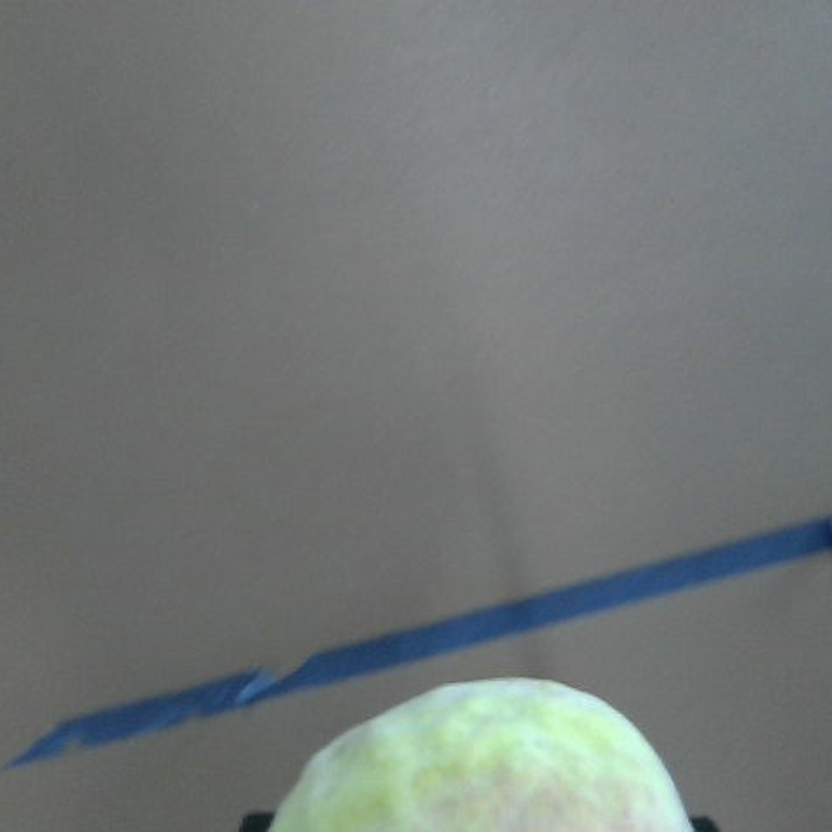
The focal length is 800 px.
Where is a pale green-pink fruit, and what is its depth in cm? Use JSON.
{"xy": [498, 754], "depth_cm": 13.8}
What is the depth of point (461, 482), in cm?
25.5
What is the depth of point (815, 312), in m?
0.260
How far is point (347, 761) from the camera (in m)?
0.145
